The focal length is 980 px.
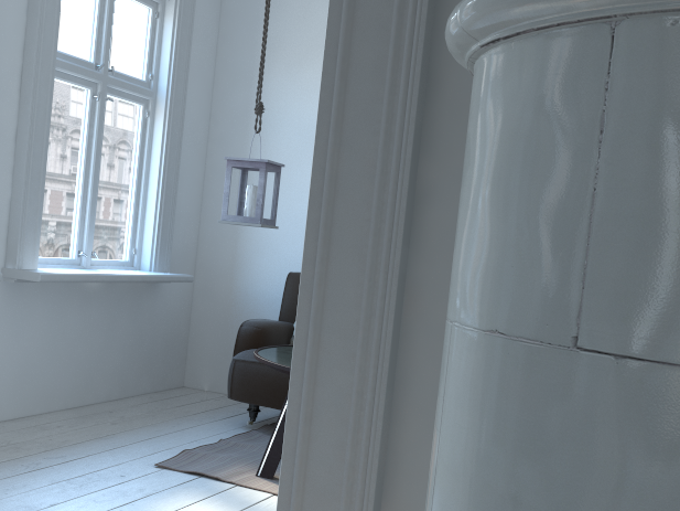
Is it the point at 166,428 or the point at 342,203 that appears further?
the point at 166,428

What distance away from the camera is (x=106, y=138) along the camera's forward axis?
17.6ft

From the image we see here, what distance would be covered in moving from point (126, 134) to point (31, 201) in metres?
1.07

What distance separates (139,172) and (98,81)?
26.8 inches

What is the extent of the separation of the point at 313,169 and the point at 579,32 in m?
0.73

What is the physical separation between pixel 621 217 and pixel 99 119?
460 cm

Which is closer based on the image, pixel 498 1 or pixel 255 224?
pixel 498 1

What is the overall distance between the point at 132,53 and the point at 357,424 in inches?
171

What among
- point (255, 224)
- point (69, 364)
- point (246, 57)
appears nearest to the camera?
point (255, 224)

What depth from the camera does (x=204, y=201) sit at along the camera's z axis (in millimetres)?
6270

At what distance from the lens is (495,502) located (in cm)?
102

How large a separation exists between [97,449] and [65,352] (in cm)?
93

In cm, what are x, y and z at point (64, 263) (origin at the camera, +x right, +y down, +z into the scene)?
(-145, 4, 507)

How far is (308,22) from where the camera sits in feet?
19.8

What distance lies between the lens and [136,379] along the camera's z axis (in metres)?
5.74

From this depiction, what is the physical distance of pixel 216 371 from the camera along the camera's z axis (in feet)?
20.4

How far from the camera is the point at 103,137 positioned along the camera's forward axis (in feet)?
17.4

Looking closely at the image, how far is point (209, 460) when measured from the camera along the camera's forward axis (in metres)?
4.29

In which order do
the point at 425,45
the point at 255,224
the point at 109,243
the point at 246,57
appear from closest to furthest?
the point at 425,45
the point at 255,224
the point at 109,243
the point at 246,57

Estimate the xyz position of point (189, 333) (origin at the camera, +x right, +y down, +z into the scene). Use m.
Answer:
(-0.98, 0.51, 6.29)

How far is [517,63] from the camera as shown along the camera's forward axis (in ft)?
3.45

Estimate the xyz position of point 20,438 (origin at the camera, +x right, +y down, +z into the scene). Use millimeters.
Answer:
(-1451, 831, 4321)

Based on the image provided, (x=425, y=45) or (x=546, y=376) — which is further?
(x=425, y=45)
